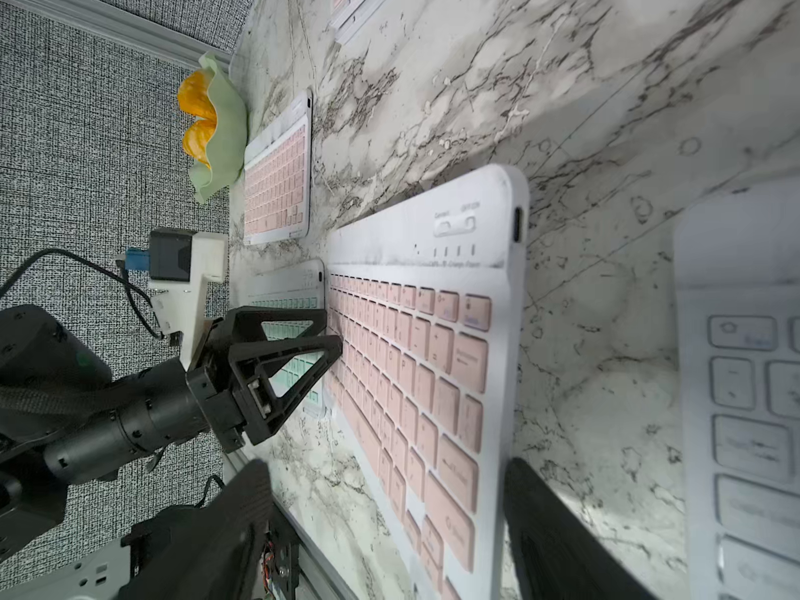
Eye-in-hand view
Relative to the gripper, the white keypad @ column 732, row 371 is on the right.
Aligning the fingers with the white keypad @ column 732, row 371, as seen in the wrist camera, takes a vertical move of 0.020 m up.
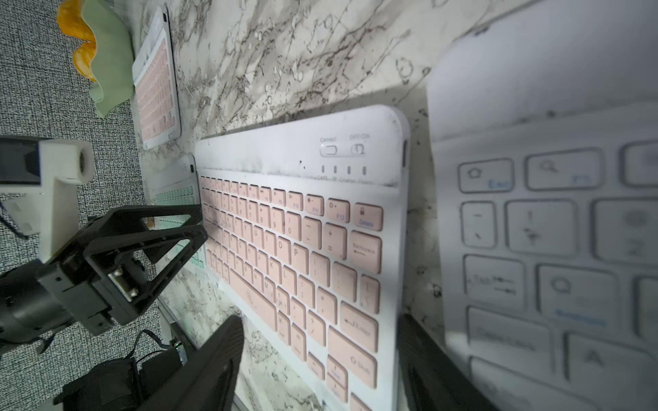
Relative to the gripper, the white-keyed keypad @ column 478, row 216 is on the right.
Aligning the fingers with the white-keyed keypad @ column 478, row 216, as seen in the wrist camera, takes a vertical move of 0.049 m up.
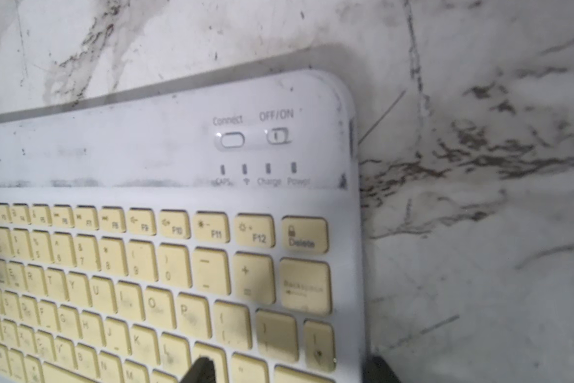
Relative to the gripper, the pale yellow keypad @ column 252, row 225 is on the left.
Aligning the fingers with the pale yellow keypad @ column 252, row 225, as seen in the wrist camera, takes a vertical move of 0.036 m up.
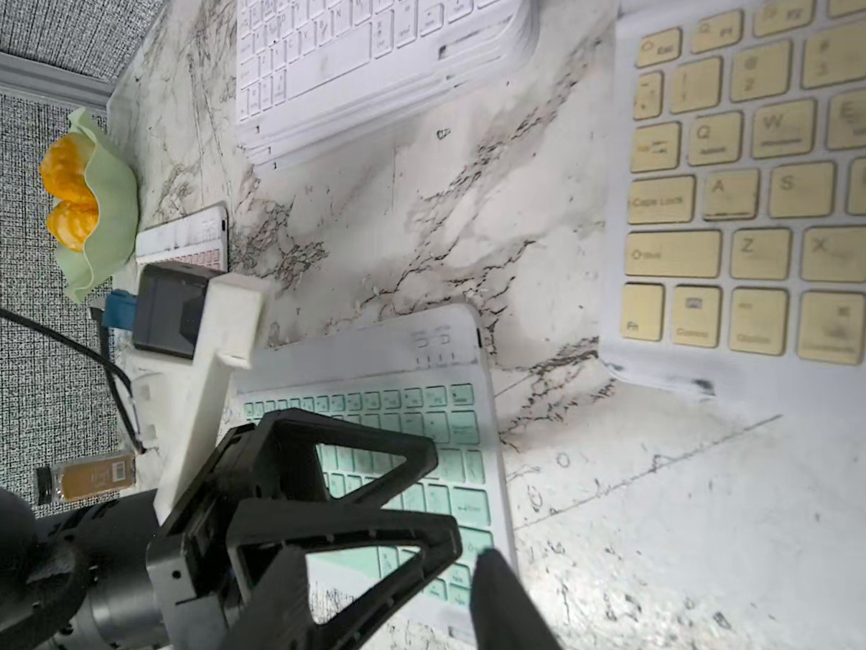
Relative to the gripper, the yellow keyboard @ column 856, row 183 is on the right.
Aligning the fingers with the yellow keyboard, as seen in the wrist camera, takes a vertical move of 0.057 m up.
